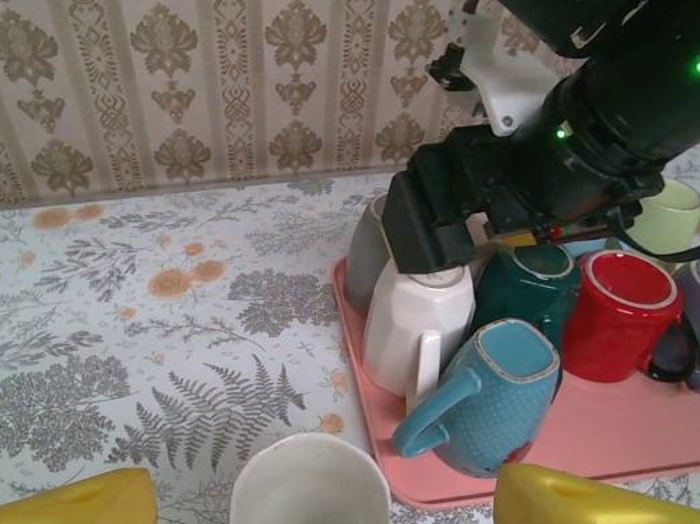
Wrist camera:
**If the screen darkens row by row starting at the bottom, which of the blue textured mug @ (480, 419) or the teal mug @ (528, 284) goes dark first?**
the blue textured mug

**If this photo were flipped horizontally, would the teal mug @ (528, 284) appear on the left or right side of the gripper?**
left

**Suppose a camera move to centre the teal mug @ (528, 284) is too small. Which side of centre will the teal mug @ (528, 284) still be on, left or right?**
right

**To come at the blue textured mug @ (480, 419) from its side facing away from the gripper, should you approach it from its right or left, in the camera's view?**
right

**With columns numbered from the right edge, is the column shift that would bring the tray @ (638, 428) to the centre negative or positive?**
positive

